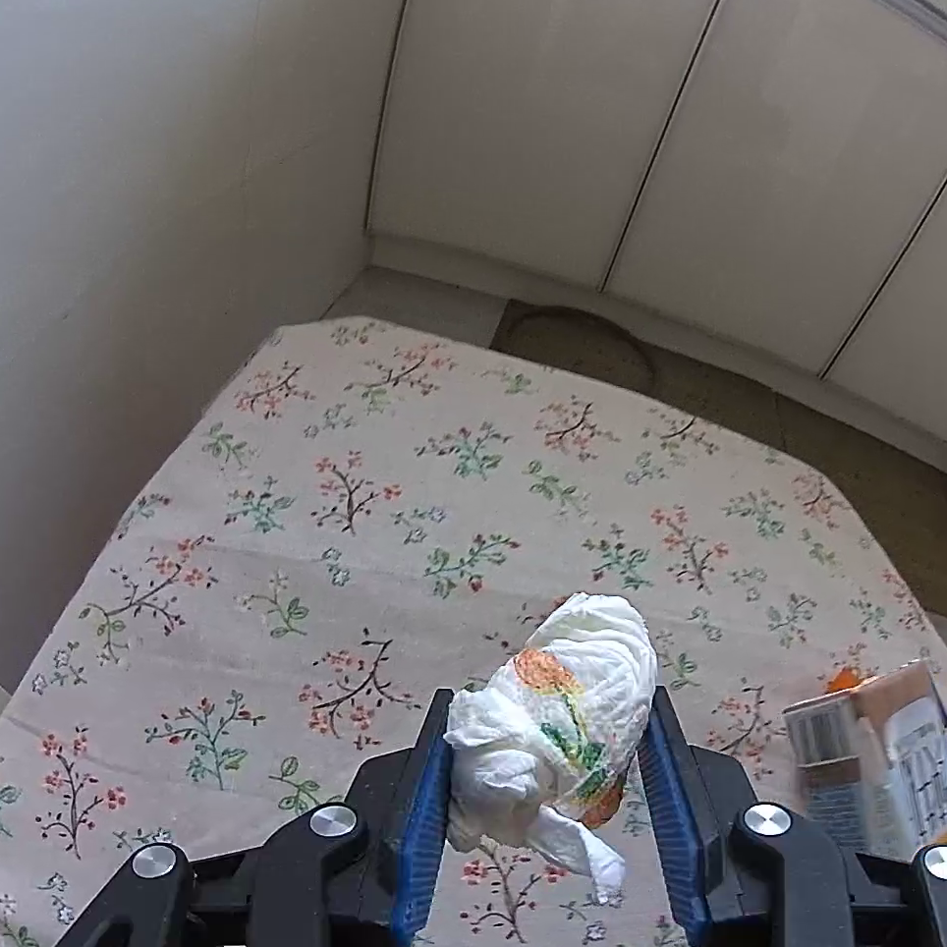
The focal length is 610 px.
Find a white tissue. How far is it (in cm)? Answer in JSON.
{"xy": [545, 744], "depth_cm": 10.5}
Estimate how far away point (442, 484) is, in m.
0.34
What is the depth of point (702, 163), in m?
0.69
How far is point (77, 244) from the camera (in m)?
0.28
